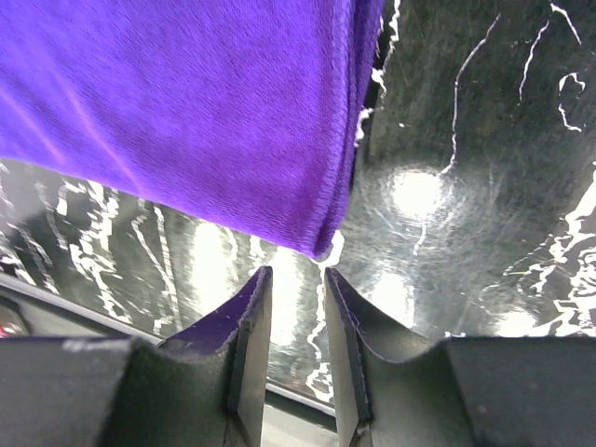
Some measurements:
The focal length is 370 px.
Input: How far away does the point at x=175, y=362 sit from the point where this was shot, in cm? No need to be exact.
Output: Around 4 cm.
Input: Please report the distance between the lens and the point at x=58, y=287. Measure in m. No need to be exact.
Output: Around 0.37 m.
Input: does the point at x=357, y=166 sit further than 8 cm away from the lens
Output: Yep.
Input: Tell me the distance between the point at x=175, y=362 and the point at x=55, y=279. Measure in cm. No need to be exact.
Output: Around 40 cm.
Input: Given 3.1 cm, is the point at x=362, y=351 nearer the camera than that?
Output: Nope.
